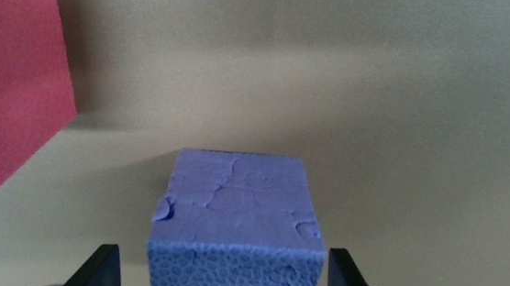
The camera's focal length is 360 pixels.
[request] Should I tell a person facing the camera to turn to their left from the red block at (5, 78) to find the loose purple block at (237, 229)?
[reply] yes
[request] Which has less clearance from the photo's bottom edge, the loose purple block at (237, 229) or the red block at (5, 78)?
[reply] the loose purple block
[request] Seen from the reverse side of a transparent slide of this photo, which side of the loose purple block at (237, 229) is the red block at (5, 78) on: left or right?
[reply] right
